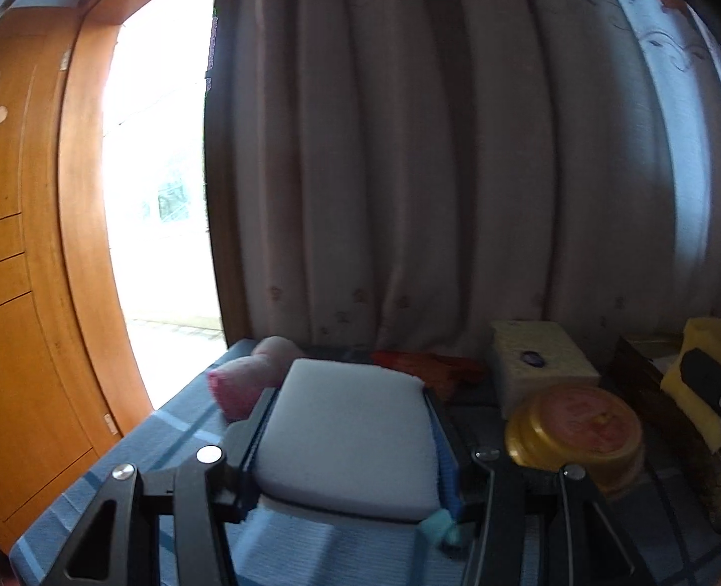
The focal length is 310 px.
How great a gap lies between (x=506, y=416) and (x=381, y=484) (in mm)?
222

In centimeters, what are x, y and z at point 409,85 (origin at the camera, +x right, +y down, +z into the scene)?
(5.0, -20.8, 25.3)

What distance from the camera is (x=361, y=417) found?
3.66 inches

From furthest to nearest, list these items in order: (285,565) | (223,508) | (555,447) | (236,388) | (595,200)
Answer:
1. (595,200)
2. (236,388)
3. (555,447)
4. (285,565)
5. (223,508)

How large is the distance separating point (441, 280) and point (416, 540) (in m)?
0.265

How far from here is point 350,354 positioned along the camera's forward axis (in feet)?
1.222

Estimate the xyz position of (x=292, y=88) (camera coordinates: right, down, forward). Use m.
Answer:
(-0.071, -0.226, 0.278)

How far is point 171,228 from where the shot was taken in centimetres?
239.4

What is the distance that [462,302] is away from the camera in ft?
1.162

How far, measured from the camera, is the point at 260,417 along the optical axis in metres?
0.091

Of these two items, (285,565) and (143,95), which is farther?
(143,95)

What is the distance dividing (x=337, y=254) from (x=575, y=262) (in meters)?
0.286

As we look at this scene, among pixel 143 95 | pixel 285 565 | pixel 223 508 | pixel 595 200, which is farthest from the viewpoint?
pixel 143 95

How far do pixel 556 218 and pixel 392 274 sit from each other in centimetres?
20.5

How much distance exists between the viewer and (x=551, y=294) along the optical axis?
327 mm

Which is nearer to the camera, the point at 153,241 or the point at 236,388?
the point at 236,388

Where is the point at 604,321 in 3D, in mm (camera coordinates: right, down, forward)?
(325, 30, 313)

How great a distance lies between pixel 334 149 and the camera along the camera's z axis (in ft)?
0.994

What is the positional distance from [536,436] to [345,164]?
0.304 metres

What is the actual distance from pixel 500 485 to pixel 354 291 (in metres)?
0.312

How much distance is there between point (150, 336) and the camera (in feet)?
7.343

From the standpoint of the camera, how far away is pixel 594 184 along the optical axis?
0.858ft

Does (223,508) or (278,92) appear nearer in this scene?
(223,508)
